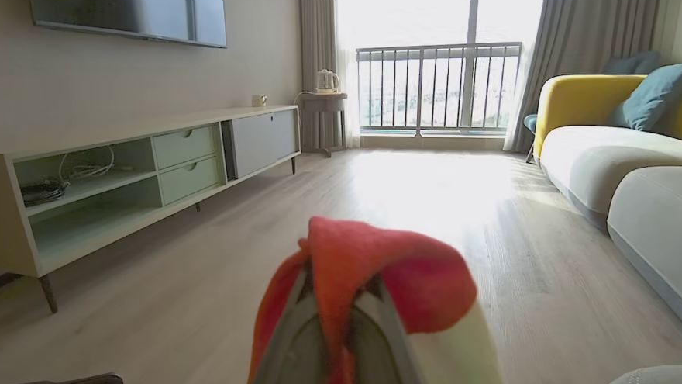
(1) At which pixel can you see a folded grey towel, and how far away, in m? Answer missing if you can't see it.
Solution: missing
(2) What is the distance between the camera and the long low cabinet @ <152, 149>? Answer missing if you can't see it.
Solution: From the lens, the long low cabinet @ <152, 149> is about 1.43 m away.
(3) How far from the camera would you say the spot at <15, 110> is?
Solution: The depth of the spot at <15, 110> is 1.29 m.
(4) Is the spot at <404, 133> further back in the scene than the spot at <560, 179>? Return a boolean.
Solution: True
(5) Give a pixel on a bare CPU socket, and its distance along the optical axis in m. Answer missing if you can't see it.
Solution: missing
